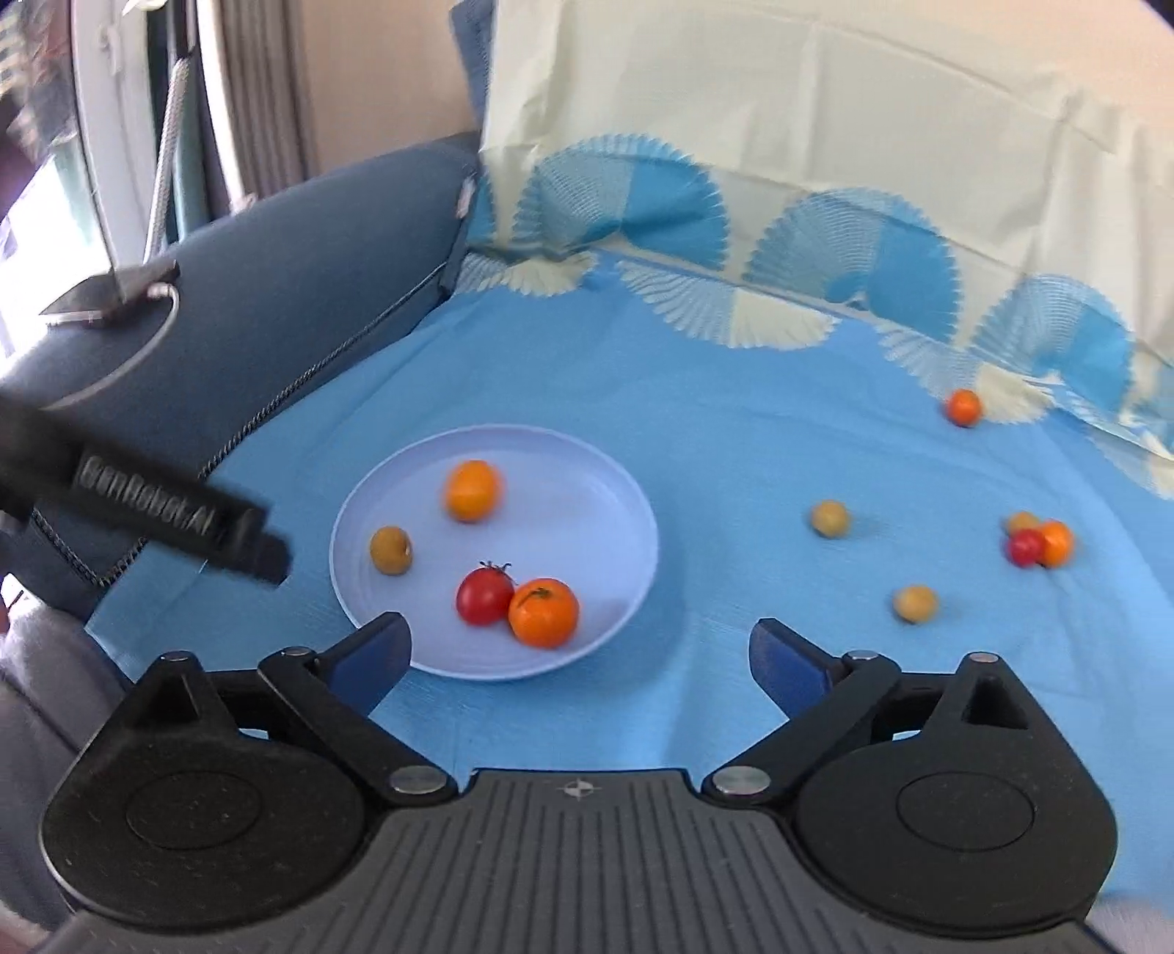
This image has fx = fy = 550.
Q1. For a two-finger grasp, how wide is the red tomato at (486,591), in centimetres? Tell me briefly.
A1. roughly 3.1 cm

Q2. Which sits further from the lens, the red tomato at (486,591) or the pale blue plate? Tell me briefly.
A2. Farther: the pale blue plate

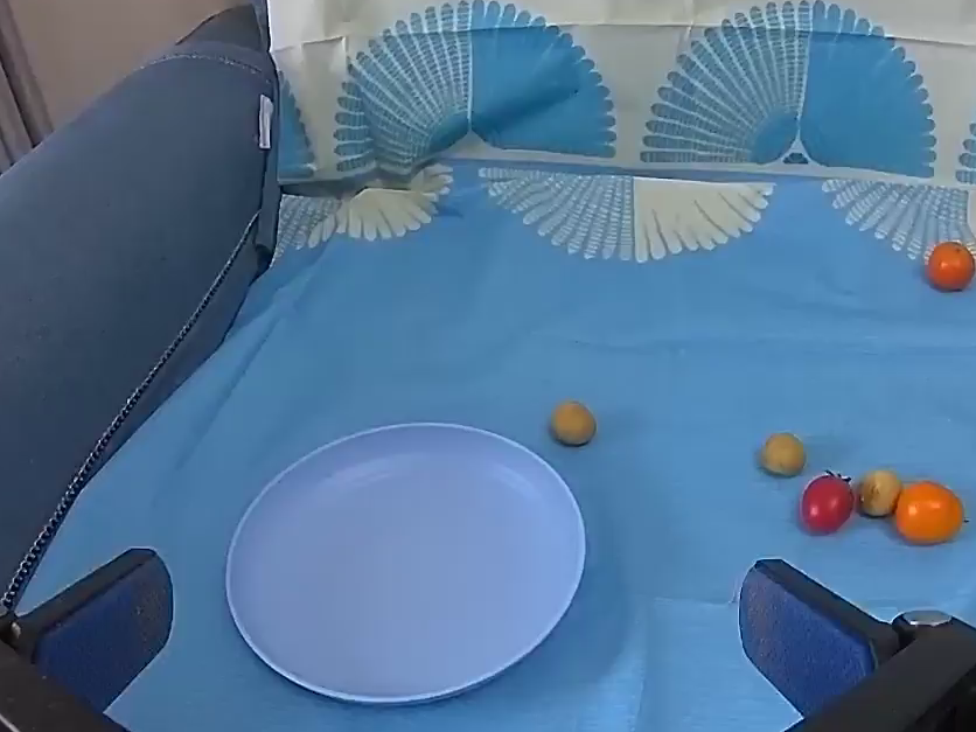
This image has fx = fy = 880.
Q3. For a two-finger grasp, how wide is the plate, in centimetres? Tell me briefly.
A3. roughly 19.4 cm

